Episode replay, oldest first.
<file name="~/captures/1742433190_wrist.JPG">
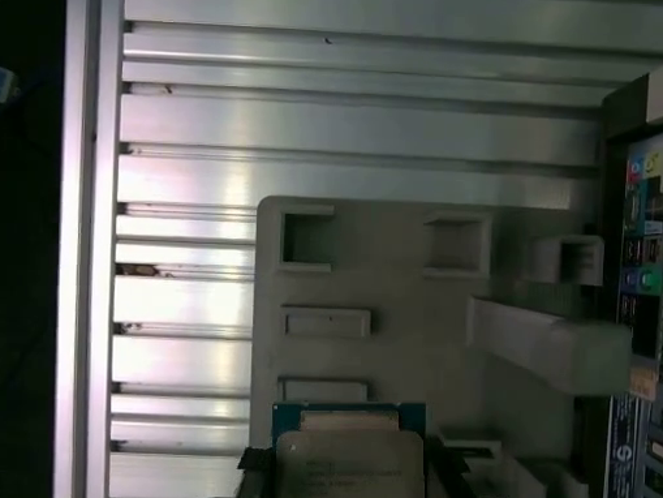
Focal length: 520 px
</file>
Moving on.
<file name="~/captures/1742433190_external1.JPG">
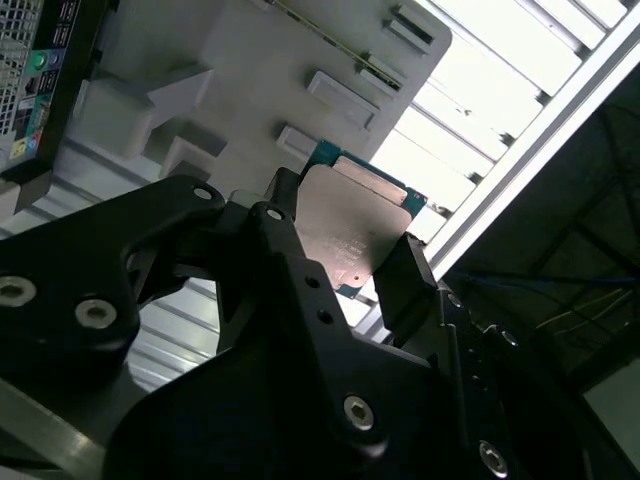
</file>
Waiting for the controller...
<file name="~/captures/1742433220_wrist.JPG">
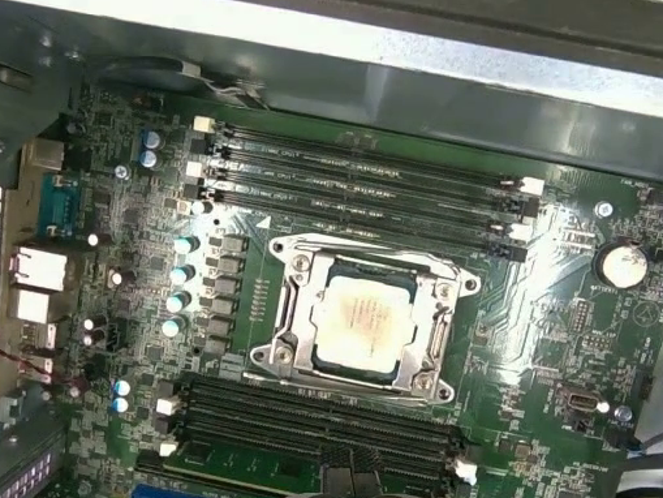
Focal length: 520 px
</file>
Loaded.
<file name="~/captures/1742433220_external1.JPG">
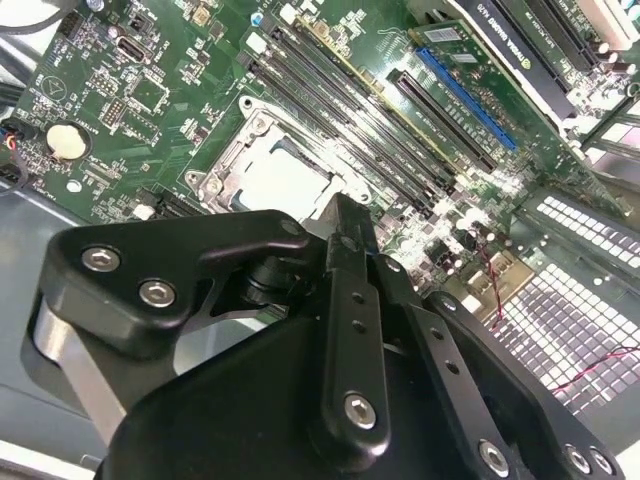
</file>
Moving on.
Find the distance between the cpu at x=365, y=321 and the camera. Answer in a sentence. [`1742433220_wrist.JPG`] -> The cpu at x=365, y=321 appears at a camera distance of 24.8 cm.
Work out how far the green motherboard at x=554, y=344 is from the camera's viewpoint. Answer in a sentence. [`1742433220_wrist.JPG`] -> By my estimate, the green motherboard at x=554, y=344 is 25.4 cm from the camera.
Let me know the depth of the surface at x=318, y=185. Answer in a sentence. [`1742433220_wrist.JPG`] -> From the lens, the surface at x=318, y=185 is about 25.0 cm away.
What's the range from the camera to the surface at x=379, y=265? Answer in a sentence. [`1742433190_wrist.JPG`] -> Looking through the camera, the surface at x=379, y=265 is about 33.8 cm away.
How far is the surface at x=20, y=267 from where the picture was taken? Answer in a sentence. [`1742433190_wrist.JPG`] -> The range from the camera to the surface at x=20, y=267 is 111.2 cm.
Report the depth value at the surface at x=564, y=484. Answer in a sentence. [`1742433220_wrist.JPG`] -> The depth at the surface at x=564, y=484 is 26.1 cm.
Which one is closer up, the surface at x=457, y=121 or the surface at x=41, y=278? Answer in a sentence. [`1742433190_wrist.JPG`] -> Comparing how far the surface at x=457, y=121 and the surface at x=41, y=278 are from the camera, the nearer is the surface at x=457, y=121.
